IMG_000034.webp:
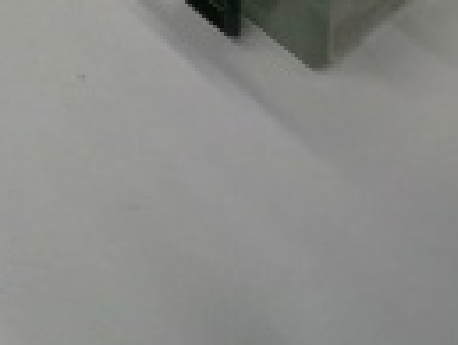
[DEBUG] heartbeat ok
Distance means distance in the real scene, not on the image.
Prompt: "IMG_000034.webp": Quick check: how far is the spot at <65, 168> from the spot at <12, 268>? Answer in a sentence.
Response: That's roughly 2.9 cm.

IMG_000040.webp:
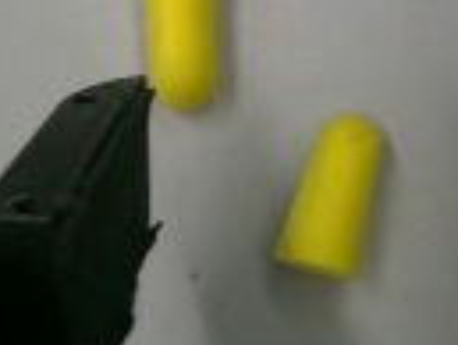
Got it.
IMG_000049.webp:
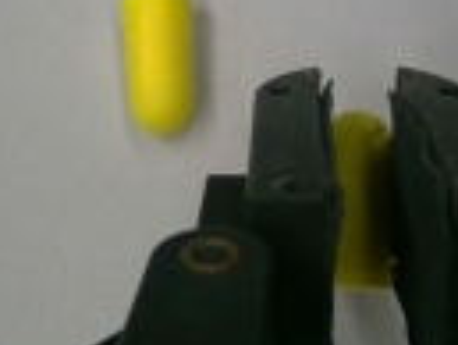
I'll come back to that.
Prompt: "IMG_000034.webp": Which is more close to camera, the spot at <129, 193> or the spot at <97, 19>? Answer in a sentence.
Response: The spot at <129, 193> is closest.

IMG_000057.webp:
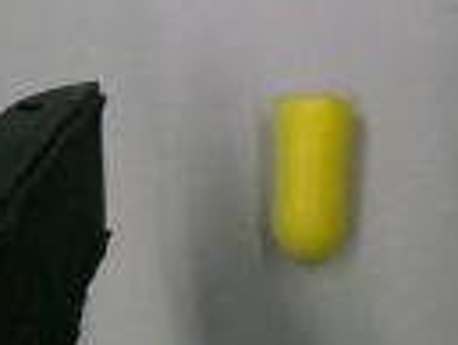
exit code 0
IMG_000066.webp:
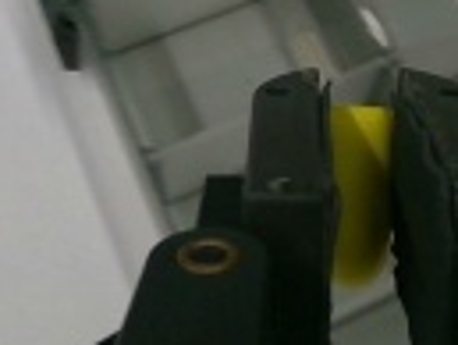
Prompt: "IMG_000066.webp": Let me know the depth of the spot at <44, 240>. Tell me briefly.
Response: Looks like 21.8 cm.

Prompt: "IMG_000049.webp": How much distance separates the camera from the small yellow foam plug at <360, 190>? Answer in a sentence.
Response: It's 8.9 cm away.

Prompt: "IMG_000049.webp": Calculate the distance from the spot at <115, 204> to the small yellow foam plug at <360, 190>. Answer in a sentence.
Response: The distance is about 5.6 cm.

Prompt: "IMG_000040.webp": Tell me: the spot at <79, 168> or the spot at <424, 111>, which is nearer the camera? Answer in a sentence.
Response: The spot at <79, 168> is nearer.

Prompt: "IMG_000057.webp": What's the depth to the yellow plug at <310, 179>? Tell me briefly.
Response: Estimated at 11.7 cm.

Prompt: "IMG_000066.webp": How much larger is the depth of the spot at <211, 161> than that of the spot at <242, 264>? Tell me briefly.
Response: 12.4 cm more distance.

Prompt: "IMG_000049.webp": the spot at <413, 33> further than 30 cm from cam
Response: no

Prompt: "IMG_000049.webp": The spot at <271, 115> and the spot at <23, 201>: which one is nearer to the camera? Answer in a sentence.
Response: The spot at <271, 115> is closest.

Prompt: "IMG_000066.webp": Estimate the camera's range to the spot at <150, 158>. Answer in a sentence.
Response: I'd say 18.0 cm.

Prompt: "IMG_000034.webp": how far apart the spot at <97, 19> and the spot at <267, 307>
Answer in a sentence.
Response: My estimate is 10.4 cm.

